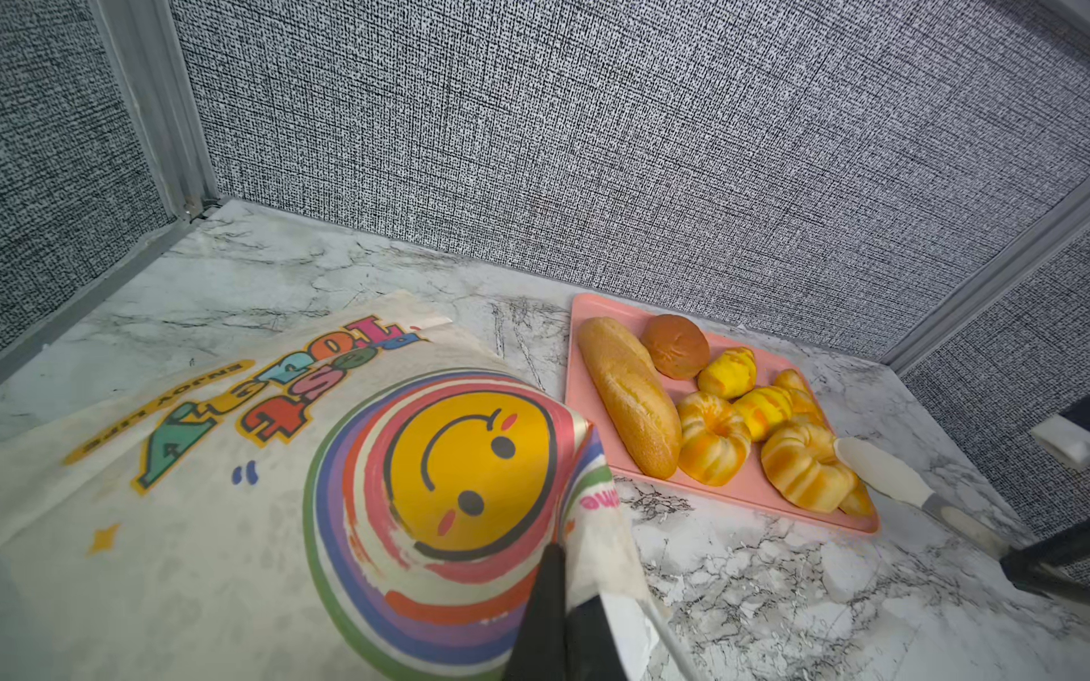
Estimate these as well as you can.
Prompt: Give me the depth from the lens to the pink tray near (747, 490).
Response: It's roughly 41 centimetres from the lens.

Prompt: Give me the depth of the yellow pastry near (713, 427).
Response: It's roughly 42 centimetres from the lens.

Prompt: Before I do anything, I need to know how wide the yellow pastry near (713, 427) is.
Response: Around 7 centimetres across.

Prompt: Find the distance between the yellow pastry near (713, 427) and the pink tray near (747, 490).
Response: Roughly 7 centimetres.

